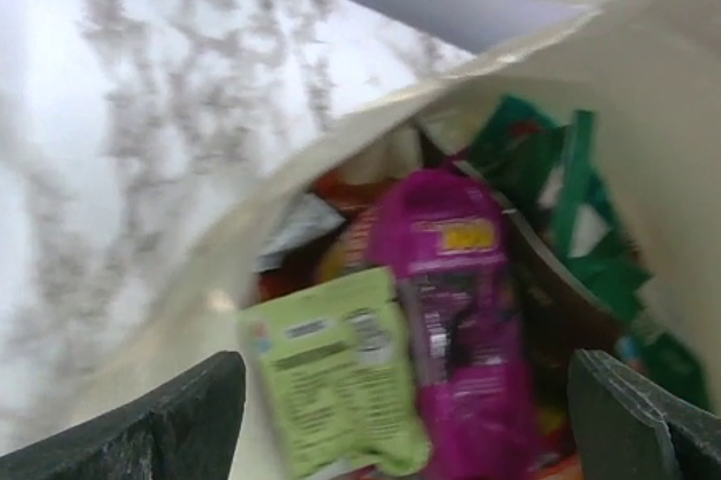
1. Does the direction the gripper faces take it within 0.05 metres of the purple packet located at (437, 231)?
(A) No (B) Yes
A
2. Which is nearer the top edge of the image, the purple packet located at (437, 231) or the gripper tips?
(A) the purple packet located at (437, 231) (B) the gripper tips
A
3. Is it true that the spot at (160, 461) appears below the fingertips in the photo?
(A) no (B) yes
B
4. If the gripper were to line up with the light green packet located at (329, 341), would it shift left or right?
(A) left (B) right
A
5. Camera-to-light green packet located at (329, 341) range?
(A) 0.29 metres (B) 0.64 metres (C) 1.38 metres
A
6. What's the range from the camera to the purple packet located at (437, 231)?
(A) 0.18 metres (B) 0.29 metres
B
